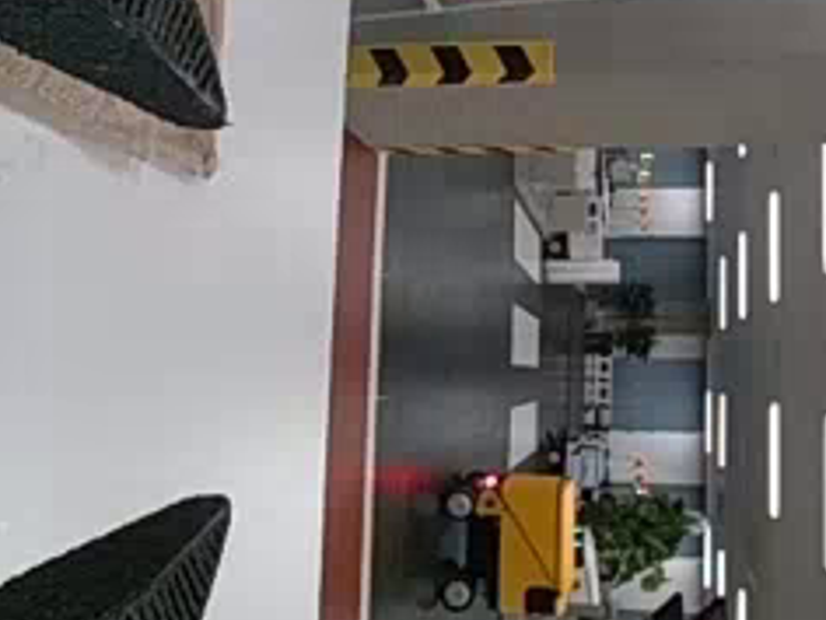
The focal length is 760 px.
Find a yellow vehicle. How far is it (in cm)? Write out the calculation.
Position in the image: (516, 509)
Edge pixels: (509, 474), (509, 611)
Size in the image = 611 − 474 = 137 px
Actual size ≈ 74.1 cm
Depth = focal length × actual size ÷ size in the image = 760 × 74.1 ÷ 137 = 411.1 cm
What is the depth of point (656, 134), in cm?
275.1
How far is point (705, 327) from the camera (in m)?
12.085
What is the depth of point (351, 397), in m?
3.011
